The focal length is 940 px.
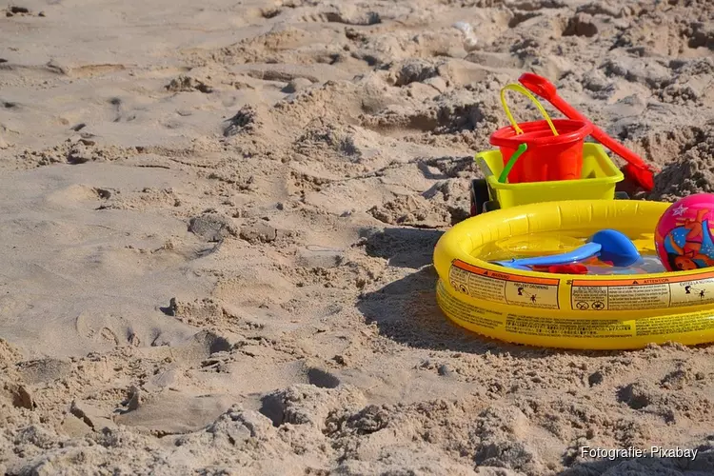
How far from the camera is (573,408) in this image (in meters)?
2.46

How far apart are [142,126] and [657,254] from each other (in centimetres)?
273

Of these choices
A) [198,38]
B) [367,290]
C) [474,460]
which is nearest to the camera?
[474,460]

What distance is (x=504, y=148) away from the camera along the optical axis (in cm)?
367

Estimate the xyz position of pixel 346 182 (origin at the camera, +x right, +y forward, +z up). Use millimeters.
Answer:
(-50, 4273, 253)

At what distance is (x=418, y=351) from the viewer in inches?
114

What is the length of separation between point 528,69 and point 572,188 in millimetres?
2003

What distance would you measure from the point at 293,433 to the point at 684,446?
957 millimetres

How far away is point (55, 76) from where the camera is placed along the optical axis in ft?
18.2

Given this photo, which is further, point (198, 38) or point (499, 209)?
point (198, 38)

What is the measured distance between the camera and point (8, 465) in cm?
225

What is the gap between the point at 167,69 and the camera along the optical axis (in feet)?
18.7

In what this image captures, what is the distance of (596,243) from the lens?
11.1ft

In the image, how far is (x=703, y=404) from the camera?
2.47 metres

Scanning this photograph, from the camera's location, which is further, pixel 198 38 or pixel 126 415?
pixel 198 38

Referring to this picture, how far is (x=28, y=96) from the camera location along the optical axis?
17.1 ft

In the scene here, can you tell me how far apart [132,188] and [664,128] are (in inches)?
98.2

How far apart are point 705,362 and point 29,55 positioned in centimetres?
456

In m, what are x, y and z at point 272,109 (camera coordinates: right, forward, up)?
(-0.44, 4.95, 0.67)

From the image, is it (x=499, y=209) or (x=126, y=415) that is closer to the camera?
(x=126, y=415)

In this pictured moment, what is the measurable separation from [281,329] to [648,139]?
2241 mm

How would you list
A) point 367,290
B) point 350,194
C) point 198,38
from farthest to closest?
point 198,38
point 350,194
point 367,290

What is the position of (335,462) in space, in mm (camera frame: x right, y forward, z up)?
(-52, 2281, -544)
